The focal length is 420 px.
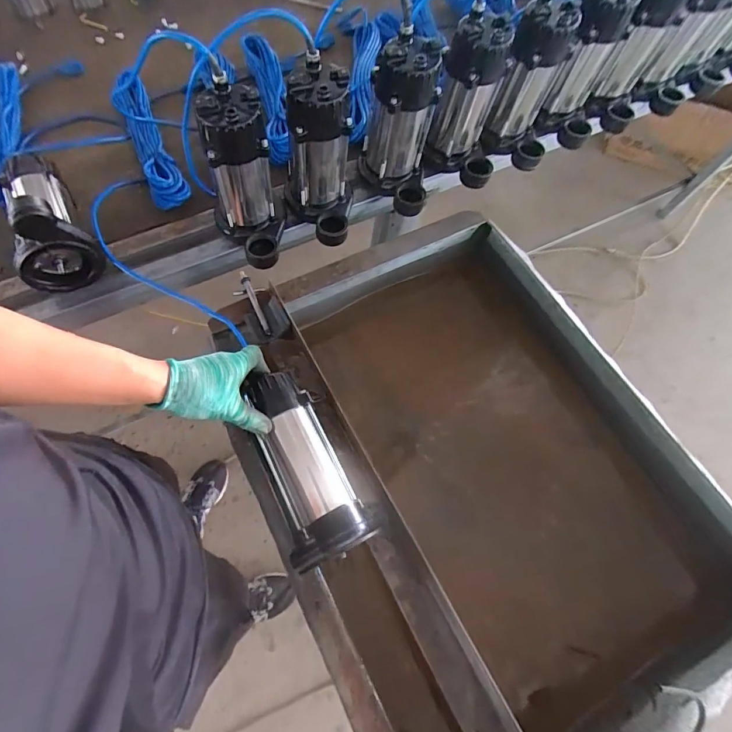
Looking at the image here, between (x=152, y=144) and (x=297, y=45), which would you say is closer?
(x=152, y=144)

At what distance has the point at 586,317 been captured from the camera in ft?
5.827

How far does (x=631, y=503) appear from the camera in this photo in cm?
80.5

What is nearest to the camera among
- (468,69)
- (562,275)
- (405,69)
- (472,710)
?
(472,710)

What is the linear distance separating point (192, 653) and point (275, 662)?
92.6 centimetres

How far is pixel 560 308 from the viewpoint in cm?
77.3

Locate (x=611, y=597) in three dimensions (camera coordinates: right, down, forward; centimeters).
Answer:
(39.4, 37.5, 75.1)

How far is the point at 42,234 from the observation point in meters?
0.562

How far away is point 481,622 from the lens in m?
0.728

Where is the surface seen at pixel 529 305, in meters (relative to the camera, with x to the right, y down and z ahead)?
(0.329, -0.128, 0.904)

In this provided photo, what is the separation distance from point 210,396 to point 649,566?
30.49 inches

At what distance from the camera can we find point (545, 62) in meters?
0.727

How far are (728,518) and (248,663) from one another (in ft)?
3.711

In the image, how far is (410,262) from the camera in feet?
2.598

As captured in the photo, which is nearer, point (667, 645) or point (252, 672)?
point (667, 645)

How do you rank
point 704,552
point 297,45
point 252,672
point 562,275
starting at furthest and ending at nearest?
point 562,275
point 252,672
point 297,45
point 704,552

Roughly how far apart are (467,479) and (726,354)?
5.145ft

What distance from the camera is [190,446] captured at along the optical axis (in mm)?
1373

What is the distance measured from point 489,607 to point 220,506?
35.64 inches

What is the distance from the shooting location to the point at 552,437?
2.687ft

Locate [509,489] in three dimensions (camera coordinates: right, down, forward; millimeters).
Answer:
(251, 218, 798)

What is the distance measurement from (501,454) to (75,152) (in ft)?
3.223

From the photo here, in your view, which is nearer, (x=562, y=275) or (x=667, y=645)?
(x=667, y=645)
